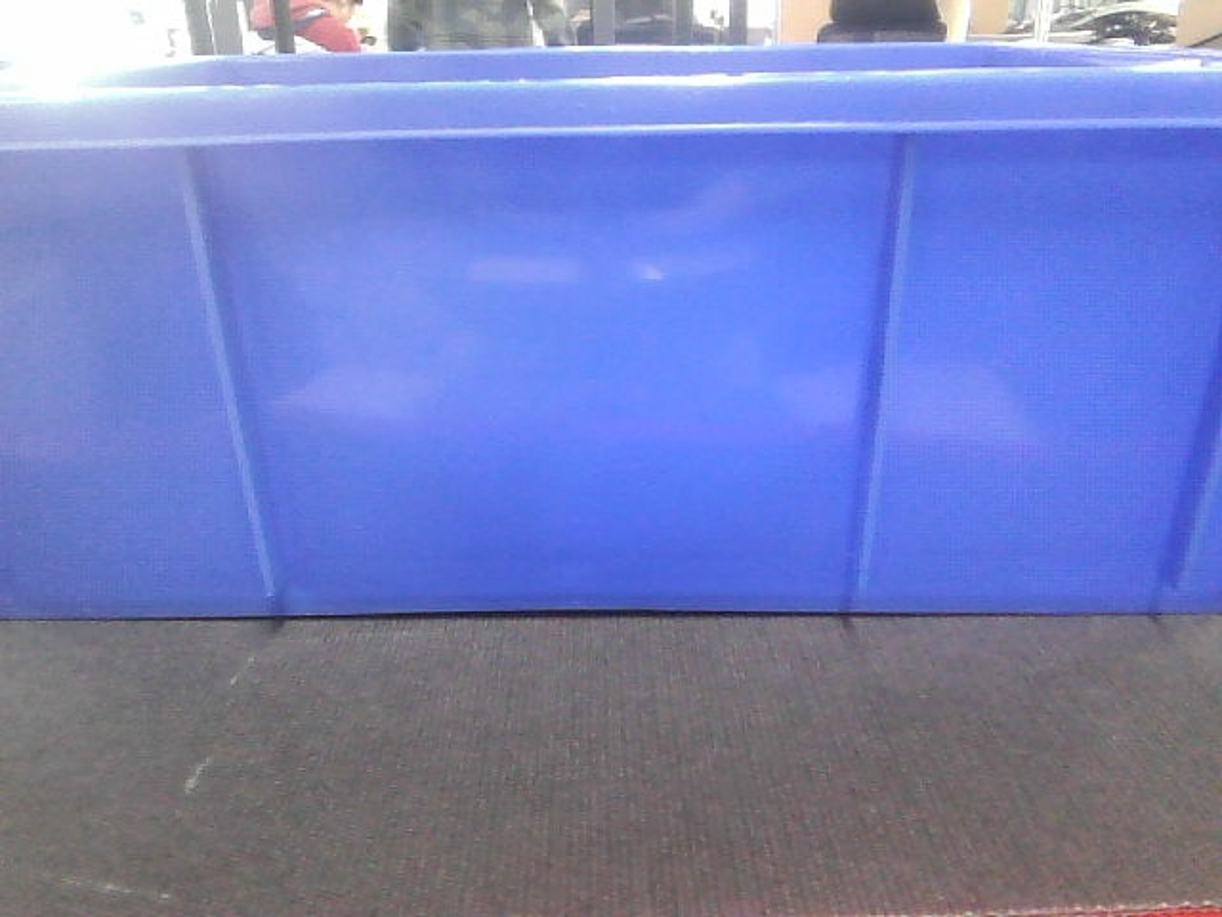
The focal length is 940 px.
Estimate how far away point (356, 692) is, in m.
0.29
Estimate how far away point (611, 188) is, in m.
0.26
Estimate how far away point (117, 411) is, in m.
0.29
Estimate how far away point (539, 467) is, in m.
0.29
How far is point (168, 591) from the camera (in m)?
0.32
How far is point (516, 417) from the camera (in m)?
0.29
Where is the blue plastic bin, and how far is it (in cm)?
(757, 329), 27.4 cm
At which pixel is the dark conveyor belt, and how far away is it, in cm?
(310, 761), 26.3 cm
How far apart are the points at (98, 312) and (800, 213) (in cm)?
20.8
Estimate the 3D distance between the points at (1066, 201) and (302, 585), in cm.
26.4
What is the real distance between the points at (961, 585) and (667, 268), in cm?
14.8
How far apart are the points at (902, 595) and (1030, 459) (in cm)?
6.0
